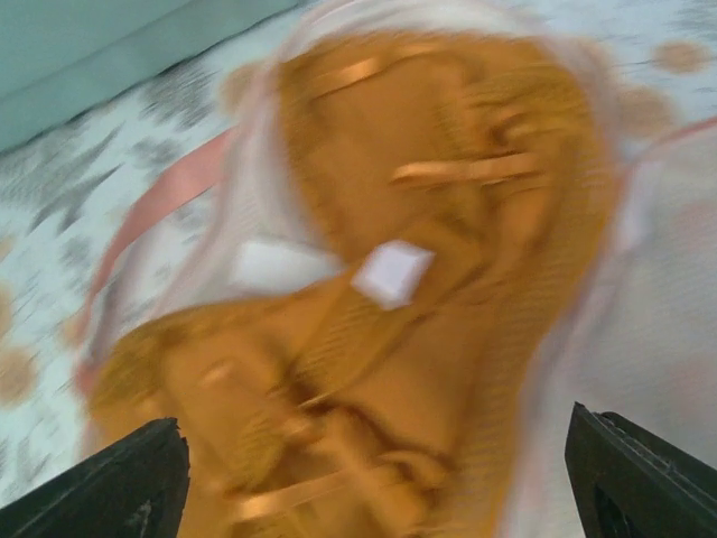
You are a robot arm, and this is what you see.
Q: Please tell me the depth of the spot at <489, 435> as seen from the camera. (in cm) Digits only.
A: 17.0
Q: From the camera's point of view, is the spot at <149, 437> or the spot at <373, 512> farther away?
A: spot at <373, 512>
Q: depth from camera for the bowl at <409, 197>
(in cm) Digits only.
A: Bowl not found.
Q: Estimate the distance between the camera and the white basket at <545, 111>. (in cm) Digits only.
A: White basket not found.
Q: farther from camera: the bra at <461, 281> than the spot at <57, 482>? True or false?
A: True.
